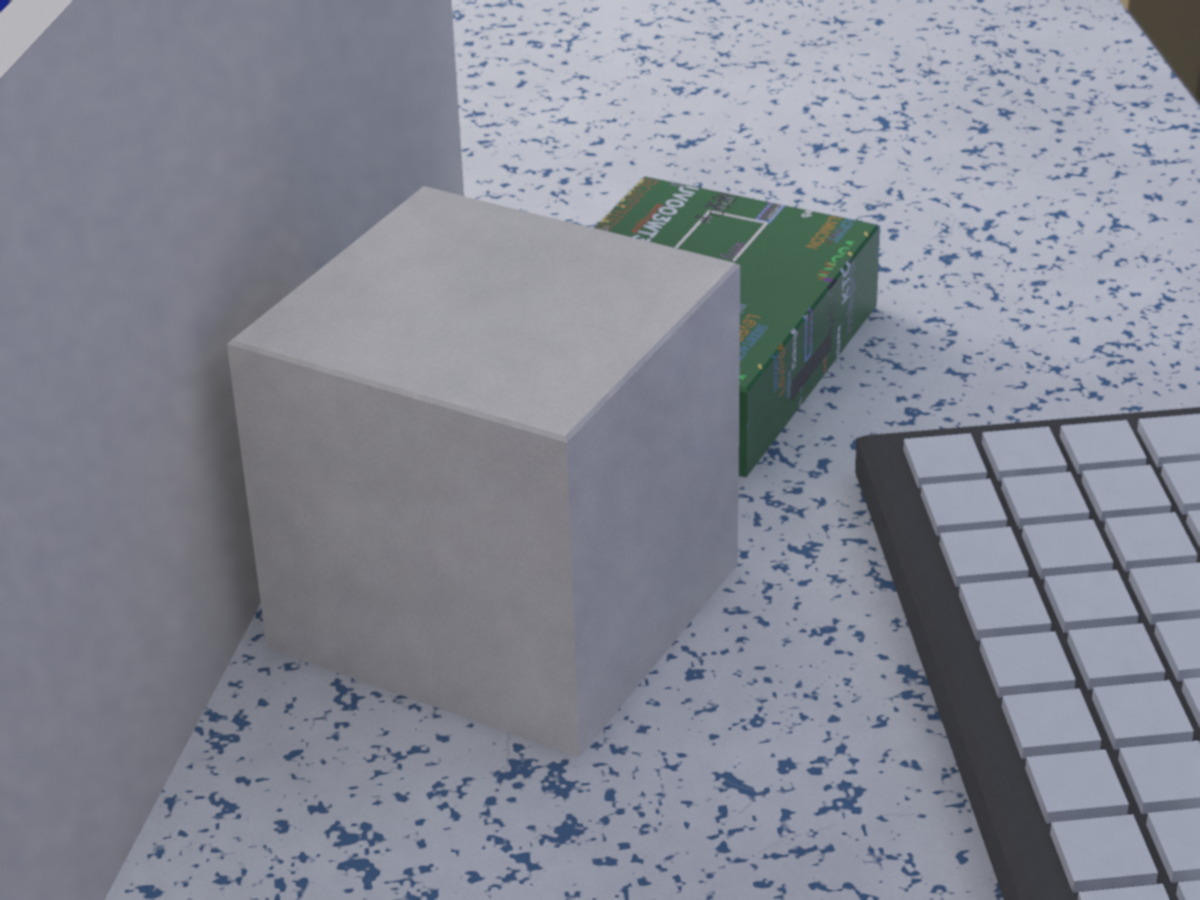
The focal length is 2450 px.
Give me the direct distance from the box at (x=493, y=461) to the point at (x=1165, y=202). Answer in m.
0.301 m
Could you work out the distance between the point at (x=555, y=386) and the point at (x=779, y=148) in m?
0.276 m
Camera-wise, the point at (x=2, y=1) or the point at (x=555, y=386), which is closer?
the point at (x=555, y=386)
Estimate the true distance between the point at (x=2, y=1) and the point at (x=168, y=711). Answer in m.
0.182 m
Checking: how far is the box at (x=493, y=461) from my camera right now in m?
0.481 m
Give me the depth of the point at (x=1165, y=202). Answer in m.
0.707 m
Does the point at (x=505, y=680) lie farther from the camera than the point at (x=779, y=148)?
no
